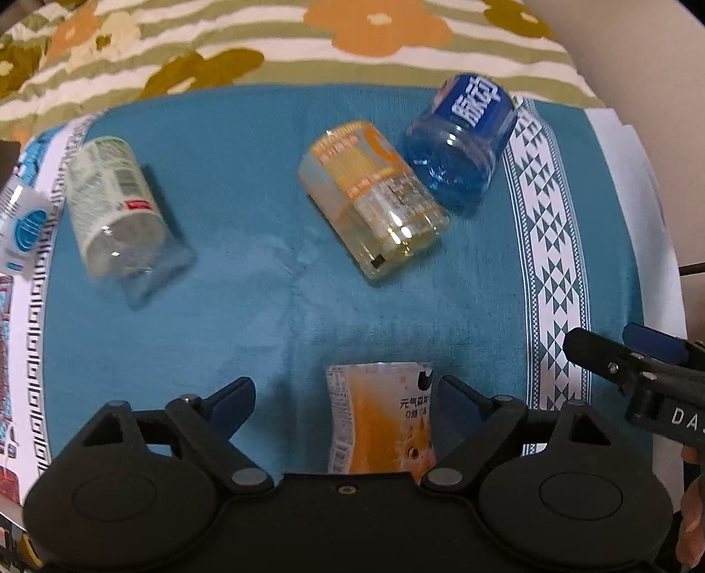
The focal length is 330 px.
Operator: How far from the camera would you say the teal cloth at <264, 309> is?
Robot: Somewhere near 20.9 cm.
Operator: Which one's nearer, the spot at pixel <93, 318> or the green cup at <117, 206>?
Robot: The green cup at <117, 206> is closer.
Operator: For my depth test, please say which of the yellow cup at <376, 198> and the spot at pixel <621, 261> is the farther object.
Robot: Probably the spot at pixel <621, 261>.
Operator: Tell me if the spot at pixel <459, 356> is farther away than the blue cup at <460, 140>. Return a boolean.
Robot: True
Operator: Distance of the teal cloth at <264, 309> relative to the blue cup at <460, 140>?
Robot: The distance is about 16.1 cm.
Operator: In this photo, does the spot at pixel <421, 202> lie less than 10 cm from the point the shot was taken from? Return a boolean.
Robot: False
